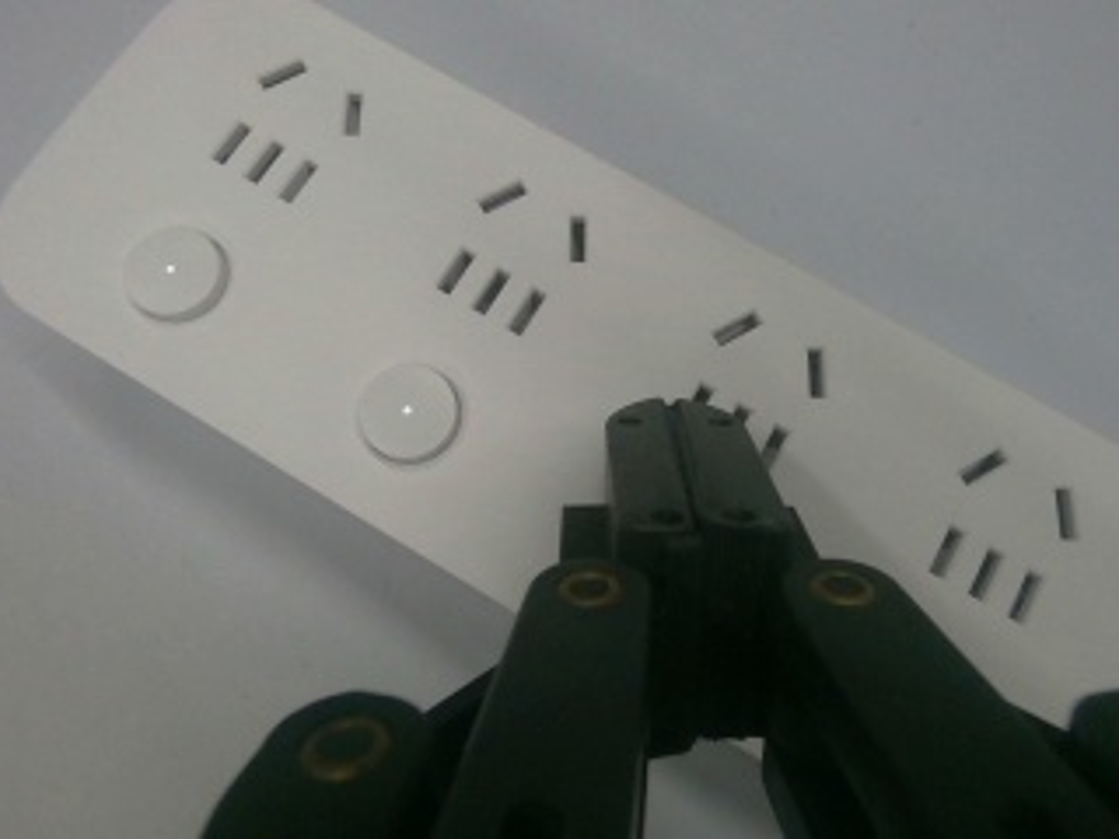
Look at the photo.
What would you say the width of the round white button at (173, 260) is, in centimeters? 1.5cm
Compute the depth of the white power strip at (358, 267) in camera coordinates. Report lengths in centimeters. 11.4cm
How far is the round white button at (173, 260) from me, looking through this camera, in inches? 4.4in
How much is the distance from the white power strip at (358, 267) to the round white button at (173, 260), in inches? 1.1in
